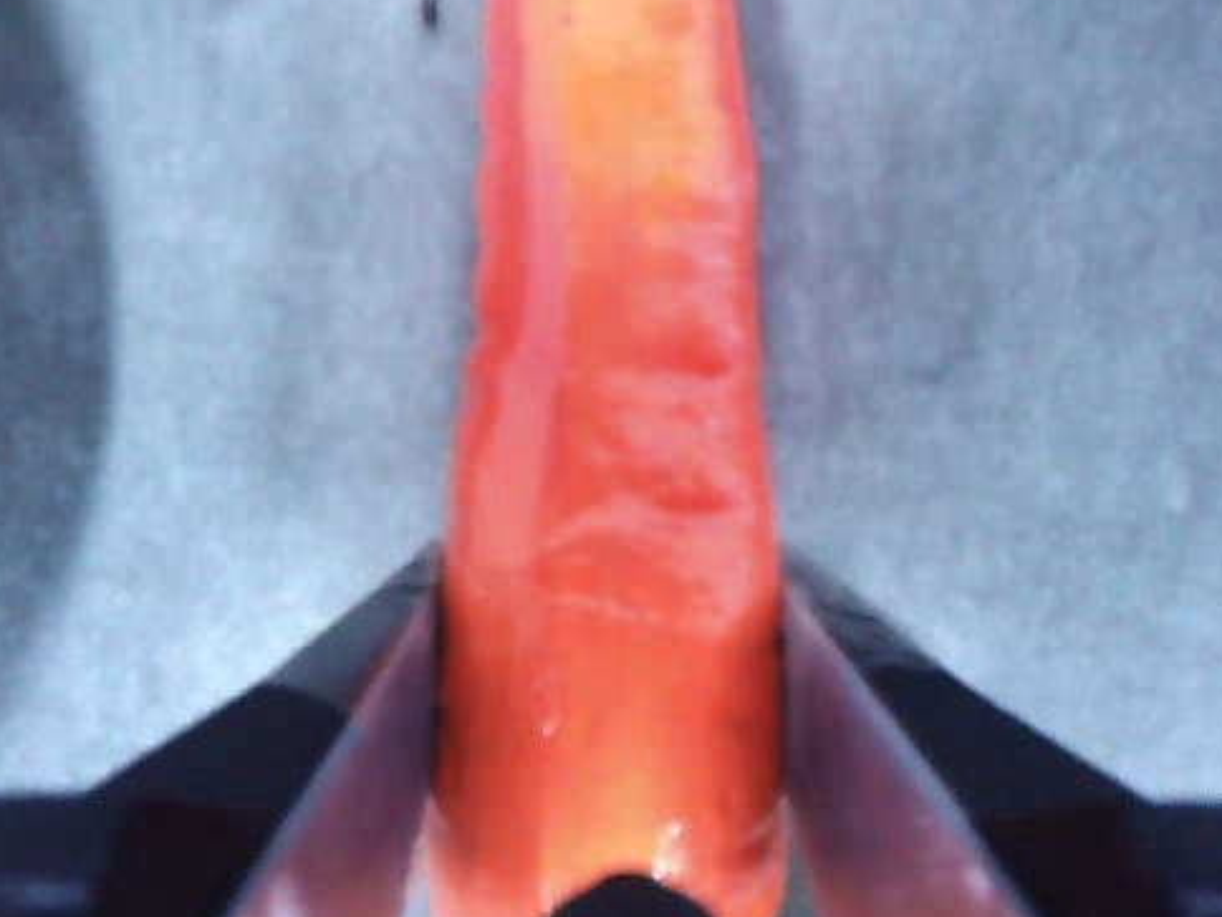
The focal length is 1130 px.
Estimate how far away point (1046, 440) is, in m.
0.138
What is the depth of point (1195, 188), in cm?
13.3
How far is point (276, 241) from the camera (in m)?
0.144
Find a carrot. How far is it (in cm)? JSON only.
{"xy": [604, 367], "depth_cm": 10.8}
